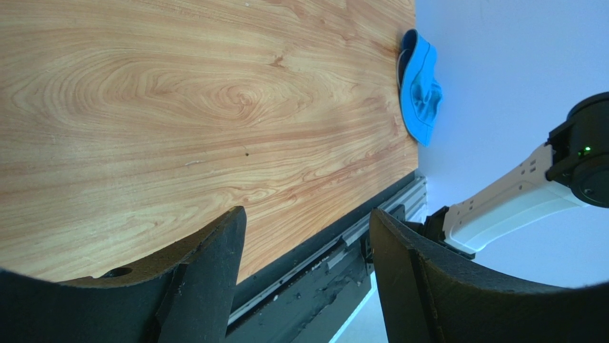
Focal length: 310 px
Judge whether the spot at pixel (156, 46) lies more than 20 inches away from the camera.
no
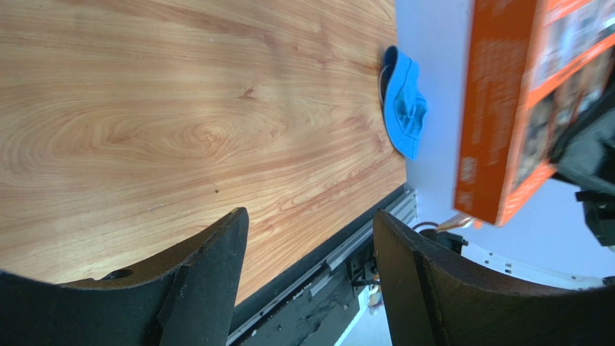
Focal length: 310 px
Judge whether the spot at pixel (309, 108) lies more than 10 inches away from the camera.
yes
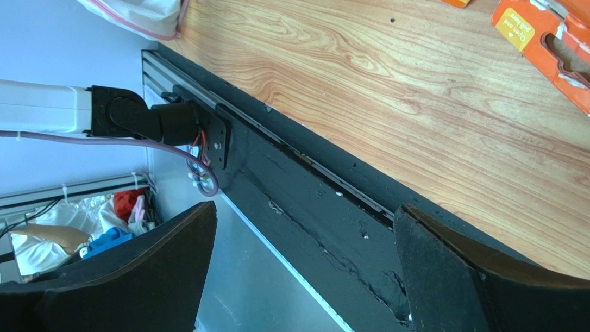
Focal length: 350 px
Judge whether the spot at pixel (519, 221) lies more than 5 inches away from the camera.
yes
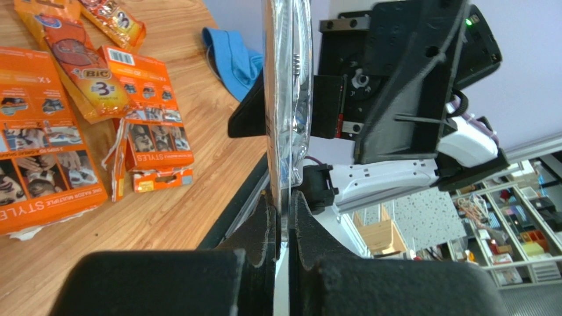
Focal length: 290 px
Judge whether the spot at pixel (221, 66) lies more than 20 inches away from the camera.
yes
